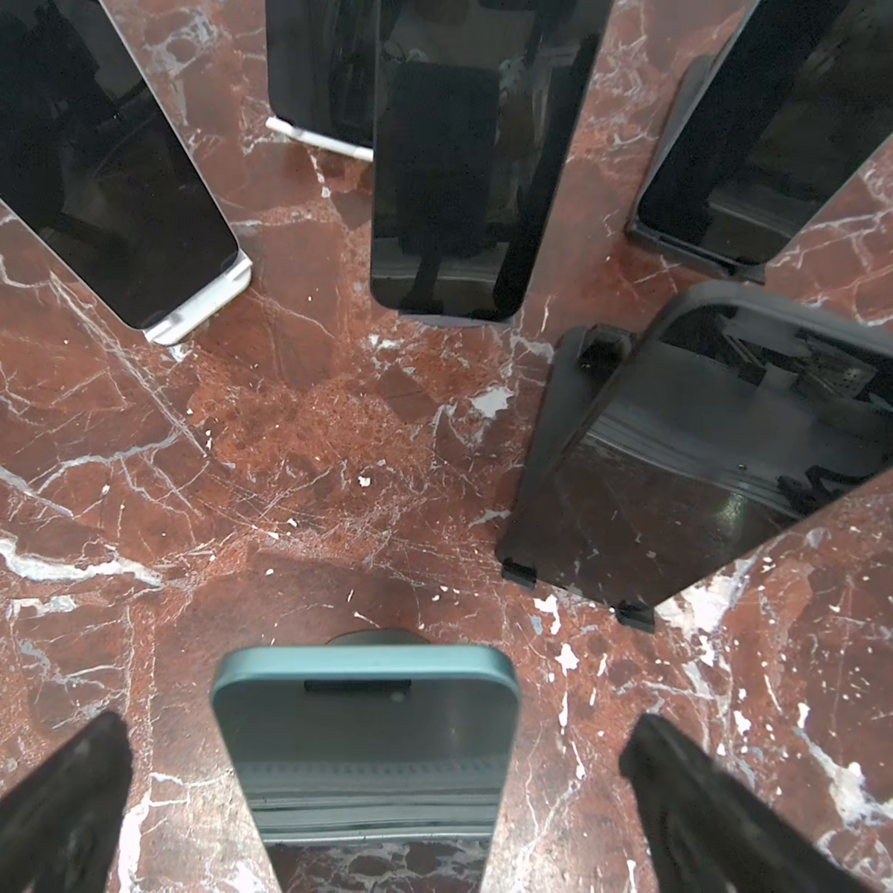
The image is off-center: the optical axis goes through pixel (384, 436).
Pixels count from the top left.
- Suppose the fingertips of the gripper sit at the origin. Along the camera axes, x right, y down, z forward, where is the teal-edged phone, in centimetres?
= (0.0, 1.5, 2.6)
